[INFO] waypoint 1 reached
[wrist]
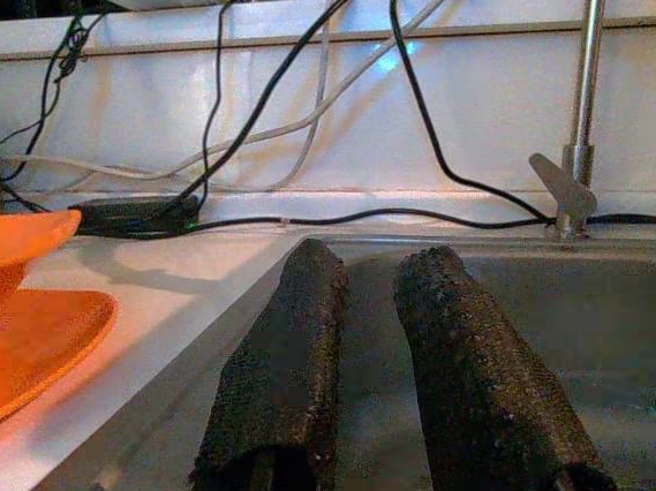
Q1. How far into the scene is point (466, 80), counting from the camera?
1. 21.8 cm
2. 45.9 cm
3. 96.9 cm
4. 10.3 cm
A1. 2. 45.9 cm

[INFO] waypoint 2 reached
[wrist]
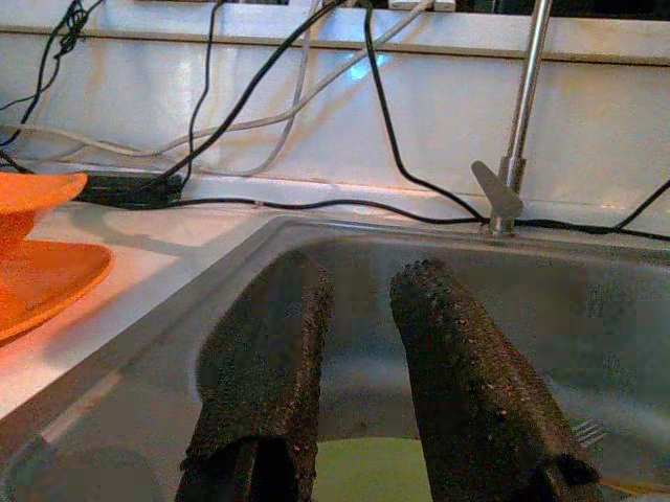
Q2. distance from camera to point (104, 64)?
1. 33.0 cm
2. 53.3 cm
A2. 2. 53.3 cm

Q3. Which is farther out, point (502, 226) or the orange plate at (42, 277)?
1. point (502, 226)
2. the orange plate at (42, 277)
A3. 1. point (502, 226)

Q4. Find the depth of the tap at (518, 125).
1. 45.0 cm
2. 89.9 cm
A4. 1. 45.0 cm

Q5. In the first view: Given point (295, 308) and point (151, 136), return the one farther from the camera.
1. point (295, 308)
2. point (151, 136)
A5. 2. point (151, 136)

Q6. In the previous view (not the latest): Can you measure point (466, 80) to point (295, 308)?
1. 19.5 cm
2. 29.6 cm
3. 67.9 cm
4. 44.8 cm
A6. 4. 44.8 cm

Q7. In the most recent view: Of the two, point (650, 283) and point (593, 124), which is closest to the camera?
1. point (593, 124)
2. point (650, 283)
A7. 2. point (650, 283)

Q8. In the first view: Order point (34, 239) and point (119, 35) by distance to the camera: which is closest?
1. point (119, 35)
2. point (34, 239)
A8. 2. point (34, 239)

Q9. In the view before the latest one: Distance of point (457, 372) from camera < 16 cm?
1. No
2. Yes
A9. 2. Yes

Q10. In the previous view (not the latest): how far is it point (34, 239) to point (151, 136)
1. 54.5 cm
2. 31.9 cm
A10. 2. 31.9 cm

